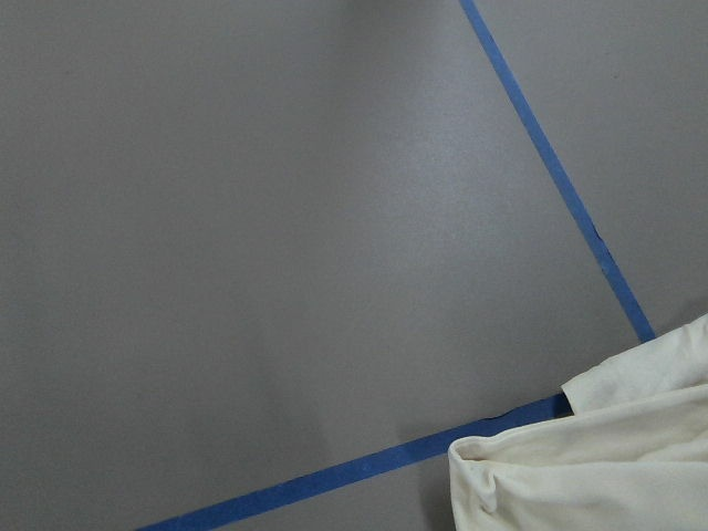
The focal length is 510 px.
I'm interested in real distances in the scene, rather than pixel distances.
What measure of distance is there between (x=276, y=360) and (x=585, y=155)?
227 millimetres

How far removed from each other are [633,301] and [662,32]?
0.695 feet

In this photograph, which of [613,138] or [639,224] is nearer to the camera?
[639,224]

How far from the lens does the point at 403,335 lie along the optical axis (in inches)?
10.81

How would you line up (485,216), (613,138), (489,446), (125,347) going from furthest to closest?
1. (613,138)
2. (485,216)
3. (125,347)
4. (489,446)

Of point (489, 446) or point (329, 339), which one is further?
point (329, 339)

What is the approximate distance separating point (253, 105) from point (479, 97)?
0.480 feet

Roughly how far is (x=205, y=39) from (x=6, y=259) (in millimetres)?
187

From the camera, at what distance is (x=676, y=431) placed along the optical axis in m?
0.248

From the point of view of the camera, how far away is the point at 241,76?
336mm

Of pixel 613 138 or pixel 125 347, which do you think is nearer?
pixel 125 347

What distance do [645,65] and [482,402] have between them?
26.3 centimetres

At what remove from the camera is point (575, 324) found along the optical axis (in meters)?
0.280

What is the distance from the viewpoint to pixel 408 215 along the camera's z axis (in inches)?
11.89

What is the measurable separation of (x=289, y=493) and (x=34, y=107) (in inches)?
10.99

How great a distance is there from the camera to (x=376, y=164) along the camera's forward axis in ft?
1.032

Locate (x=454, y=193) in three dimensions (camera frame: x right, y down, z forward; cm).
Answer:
(6.0, -4.5, 30.9)

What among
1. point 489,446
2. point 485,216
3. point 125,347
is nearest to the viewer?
point 489,446

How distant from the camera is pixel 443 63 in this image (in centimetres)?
34.7

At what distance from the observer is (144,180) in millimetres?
304

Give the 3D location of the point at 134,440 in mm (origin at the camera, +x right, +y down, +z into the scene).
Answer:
(-107, 84, 250)

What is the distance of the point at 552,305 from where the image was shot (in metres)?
0.284

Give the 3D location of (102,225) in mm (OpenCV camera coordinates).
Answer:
(-143, -25, 292)
